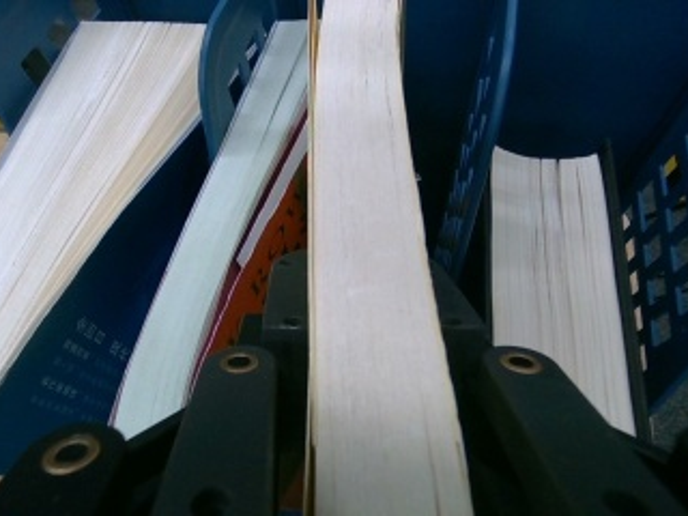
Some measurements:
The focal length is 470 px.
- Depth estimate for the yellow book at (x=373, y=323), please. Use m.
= 0.07
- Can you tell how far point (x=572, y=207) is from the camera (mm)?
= 173
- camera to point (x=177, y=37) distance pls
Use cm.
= 18
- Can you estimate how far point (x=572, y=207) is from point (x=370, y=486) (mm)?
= 145
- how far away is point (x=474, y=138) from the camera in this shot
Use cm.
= 17
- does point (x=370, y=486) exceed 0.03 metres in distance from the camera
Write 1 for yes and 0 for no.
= 1
